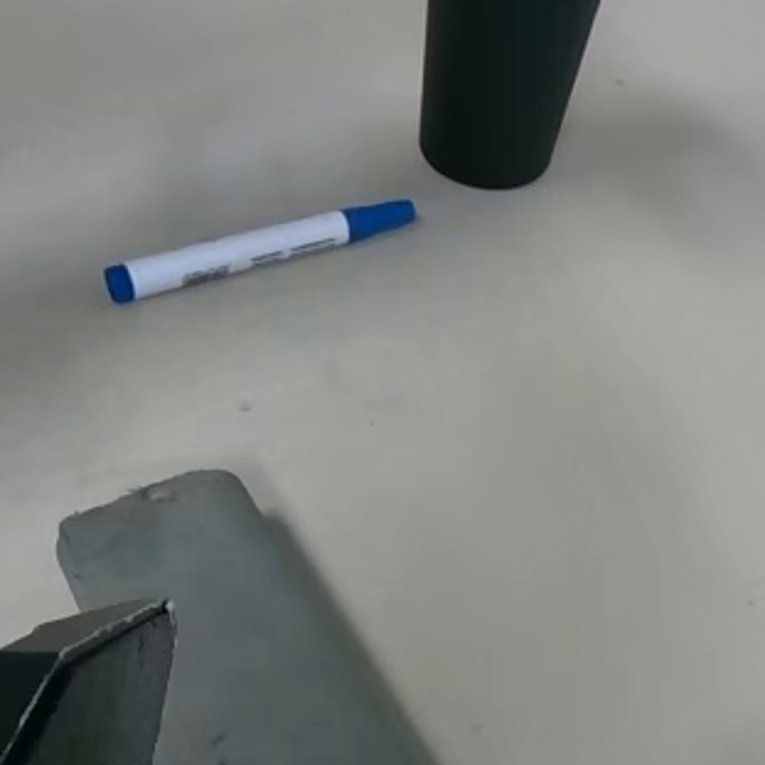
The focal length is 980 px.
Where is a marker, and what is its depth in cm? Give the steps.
Position in the image: (271, 244)
Opposite edges: (107, 287), (414, 210)
Size in the image = sqrt((414 - 107)^2 + (287 - 210)^2) = 317 px
Real size: about 12.0 cm
Depth = focal length * real size / size in the image = 980 * 12.0 / 317 = 37.1 cm
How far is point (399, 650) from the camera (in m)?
0.274
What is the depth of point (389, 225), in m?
0.371
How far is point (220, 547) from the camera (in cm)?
27.3
